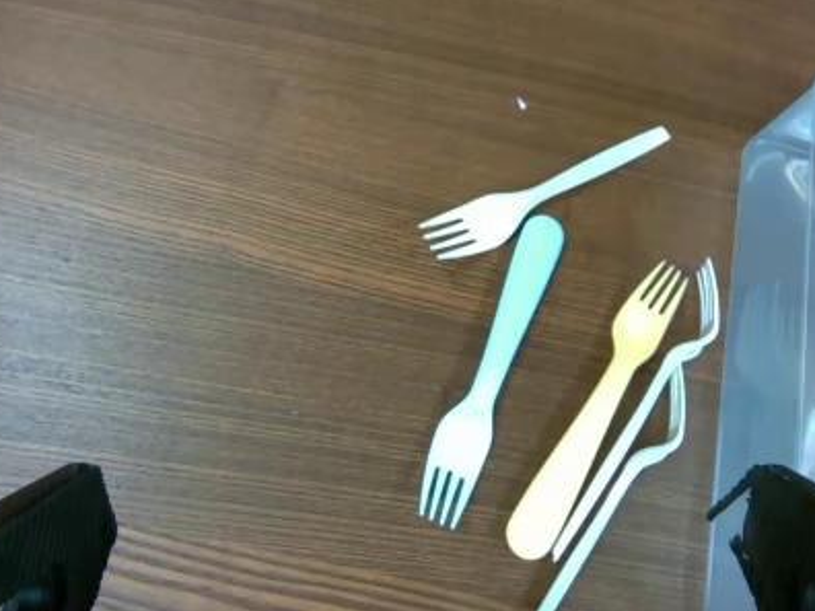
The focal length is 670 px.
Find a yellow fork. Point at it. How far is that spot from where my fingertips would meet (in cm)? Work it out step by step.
Where the fingertips would meet: at (422, 497), depth ≈ 9.5 cm
Yellow fork: at (647, 311), depth ≈ 33.8 cm
Ahead = object depth − fingertip depth = 33.8 − 9.5 = 24.3 cm
Right of the fingertips ≈ 11.1 cm
Down from the fingertips ≈ -0.8 cm
Straight-line distance = √(ahead² + right² + down²) = √(24.3² + 11.1² + (-0.8)²) = 26.7 cm
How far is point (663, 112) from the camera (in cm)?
38.4
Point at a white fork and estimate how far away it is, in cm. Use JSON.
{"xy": [468, 229], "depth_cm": 33.7}
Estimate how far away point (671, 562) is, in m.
0.305
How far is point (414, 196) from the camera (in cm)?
33.9
